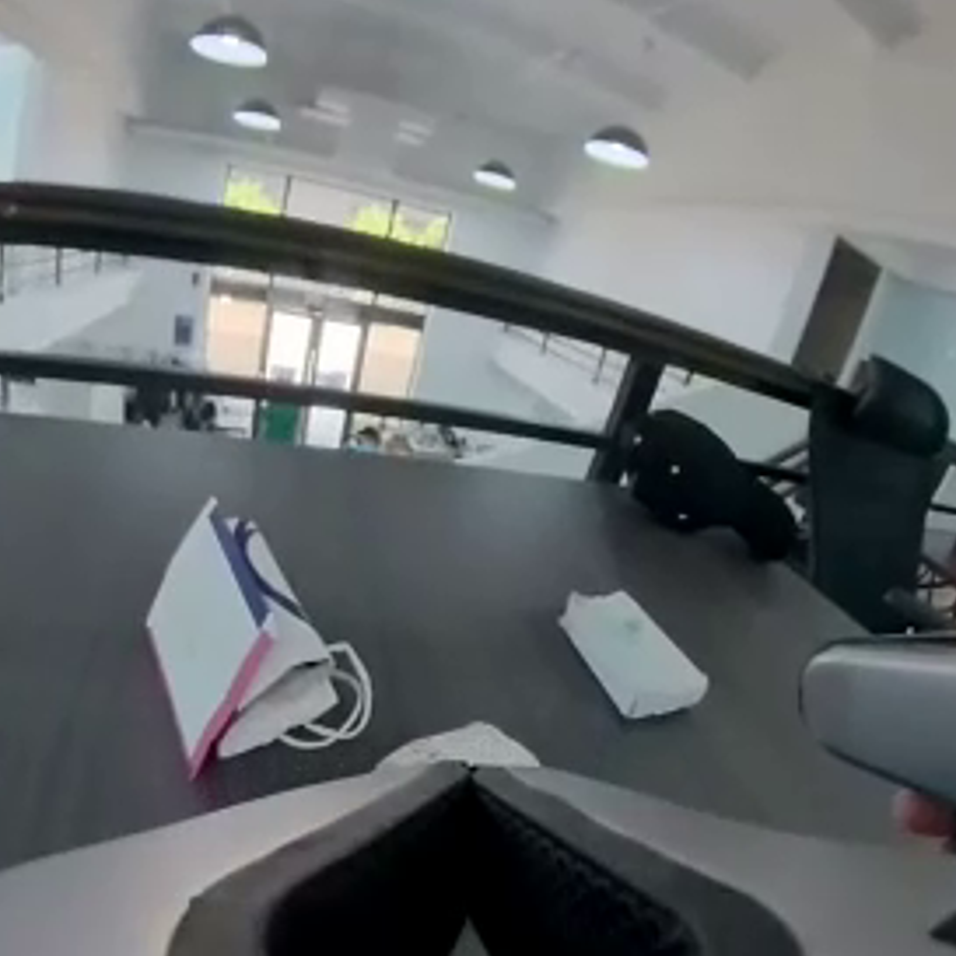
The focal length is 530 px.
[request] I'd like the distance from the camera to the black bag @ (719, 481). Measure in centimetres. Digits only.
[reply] 64.7
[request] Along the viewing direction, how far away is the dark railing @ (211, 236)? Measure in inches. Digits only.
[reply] 22.5
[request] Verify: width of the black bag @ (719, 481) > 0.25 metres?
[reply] no
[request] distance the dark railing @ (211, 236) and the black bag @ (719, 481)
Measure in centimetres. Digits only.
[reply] 70.8
